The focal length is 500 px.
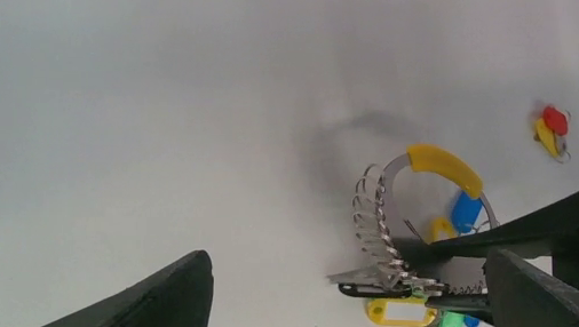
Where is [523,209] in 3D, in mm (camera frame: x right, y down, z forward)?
(210, 41, 418)

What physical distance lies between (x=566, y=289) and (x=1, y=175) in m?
0.23

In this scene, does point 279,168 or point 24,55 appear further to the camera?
point 279,168

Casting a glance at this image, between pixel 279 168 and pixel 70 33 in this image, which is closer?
pixel 70 33

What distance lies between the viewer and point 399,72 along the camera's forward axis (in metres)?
0.37

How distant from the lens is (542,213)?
240mm

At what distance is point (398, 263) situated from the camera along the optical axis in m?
0.26

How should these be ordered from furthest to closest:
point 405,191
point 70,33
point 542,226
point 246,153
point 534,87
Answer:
point 534,87 → point 405,191 → point 246,153 → point 70,33 → point 542,226

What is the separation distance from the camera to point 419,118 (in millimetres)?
370

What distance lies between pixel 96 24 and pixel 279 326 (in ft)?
0.62

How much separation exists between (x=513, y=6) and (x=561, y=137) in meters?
0.14

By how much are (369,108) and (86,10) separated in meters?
0.18

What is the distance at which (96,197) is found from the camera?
0.827ft

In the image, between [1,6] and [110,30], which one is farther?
[110,30]

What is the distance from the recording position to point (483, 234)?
262 mm

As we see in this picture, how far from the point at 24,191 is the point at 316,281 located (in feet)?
0.53

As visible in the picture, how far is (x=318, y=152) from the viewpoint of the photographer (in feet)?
1.05

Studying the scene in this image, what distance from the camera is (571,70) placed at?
493 millimetres

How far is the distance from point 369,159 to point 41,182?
0.638ft

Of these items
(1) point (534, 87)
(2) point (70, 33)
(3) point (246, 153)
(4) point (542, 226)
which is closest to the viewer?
(4) point (542, 226)

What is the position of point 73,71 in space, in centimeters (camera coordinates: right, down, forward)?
(-10.2, -4.4, 25.7)

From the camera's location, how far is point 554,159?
0.45 m

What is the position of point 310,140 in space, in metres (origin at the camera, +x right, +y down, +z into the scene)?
(0.015, -0.015, 0.318)
